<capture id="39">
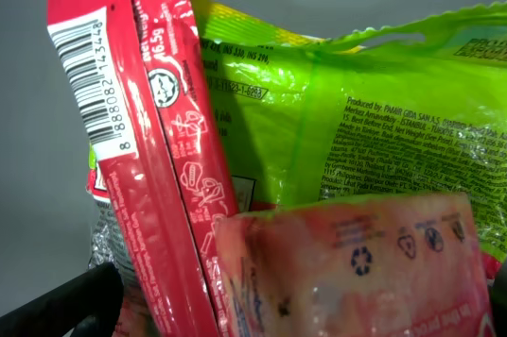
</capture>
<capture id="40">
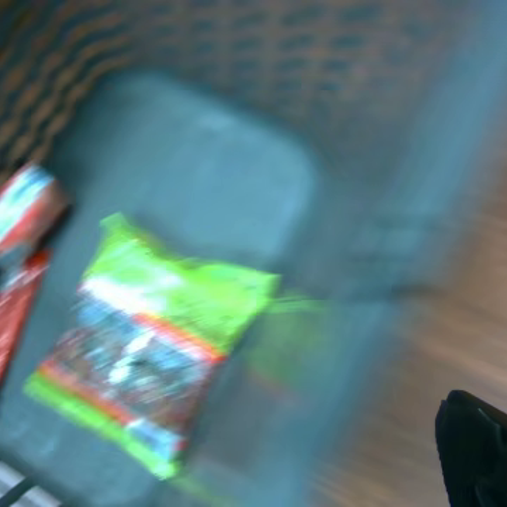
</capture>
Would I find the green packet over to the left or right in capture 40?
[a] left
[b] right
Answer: a
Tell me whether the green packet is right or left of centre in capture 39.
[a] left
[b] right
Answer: b
